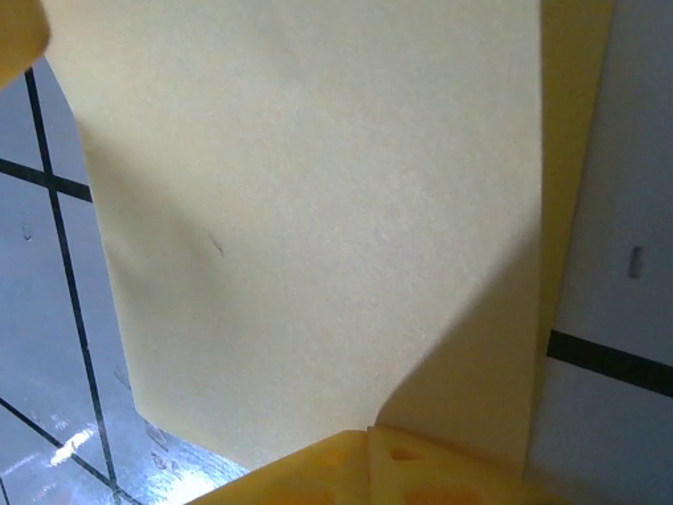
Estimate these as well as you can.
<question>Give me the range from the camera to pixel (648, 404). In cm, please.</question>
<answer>6.2 centimeters from the camera.</answer>
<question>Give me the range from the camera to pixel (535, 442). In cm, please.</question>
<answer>7.3 centimeters from the camera.</answer>
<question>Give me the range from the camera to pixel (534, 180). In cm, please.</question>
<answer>6.1 centimeters from the camera.</answer>
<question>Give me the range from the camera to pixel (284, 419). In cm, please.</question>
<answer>10.4 centimeters from the camera.</answer>
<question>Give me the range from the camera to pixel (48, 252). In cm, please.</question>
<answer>14.0 centimeters from the camera.</answer>
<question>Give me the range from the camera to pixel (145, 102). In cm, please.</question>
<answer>9.7 centimeters from the camera.</answer>
